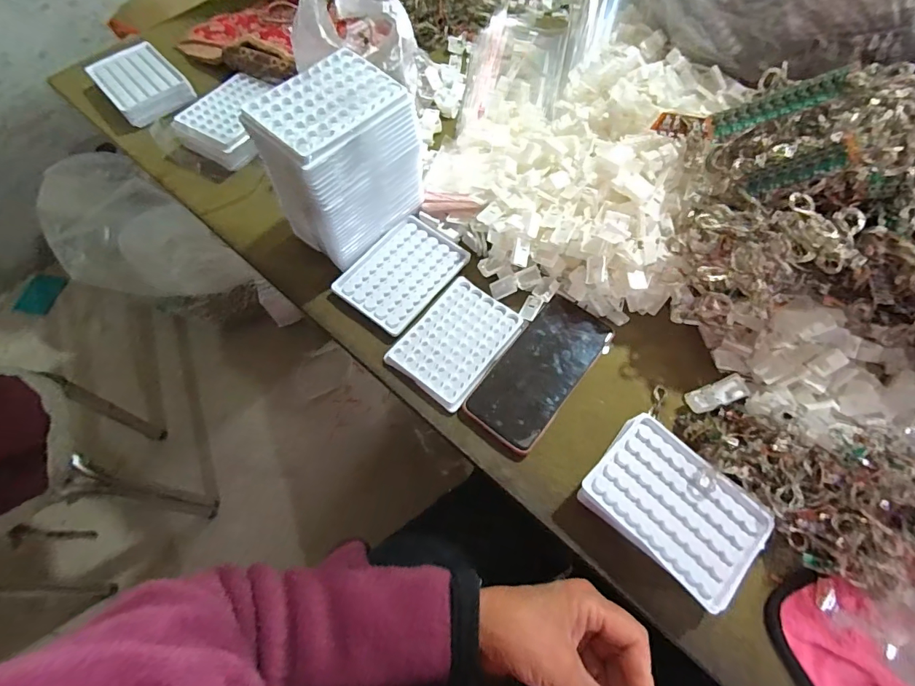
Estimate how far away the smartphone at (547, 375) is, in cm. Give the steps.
Edges: (583, 309), (491, 434)
True size across the view ≈ 15.5 cm
Apparent size = √((583 − 491)² + (434 − 309)²) = 155 px
Focal length ≈ 440 px
Distance = focal length × true size ÷ apparent size = 440 × 15.5 ÷ 155 = 44.0 cm
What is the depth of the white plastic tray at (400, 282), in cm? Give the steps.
Edges: (439, 230), (361, 313)
True size across the view ≈ 12.7 cm
Apparent size = √((439 − 361)² + (313 − 230)²) = 114 px
Distance = focal length × true size ÷ apparent size = 440 × 12.7 ÷ 114 = 49.0 cm
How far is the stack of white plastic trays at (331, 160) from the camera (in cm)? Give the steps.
Edges: (297, 74), (389, 230)
True size across the view ≈ 18.8 cm
Apparent size = √((389 − 297)² + (230 − 74)²) = 181 px
Distance = focal length × true size ÷ apparent size = 440 × 18.8 ÷ 181 = 45.7 cm
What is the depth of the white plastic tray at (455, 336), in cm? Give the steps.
Edges: (492, 297), (418, 386)
True size across the view ≈ 12.0 cm
Apparent size = √((492 − 418)² + (386 − 297)²) = 116 px
Distance = focal length × true size ÷ apparent size = 440 × 12.0 ÷ 116 = 45.5 cm
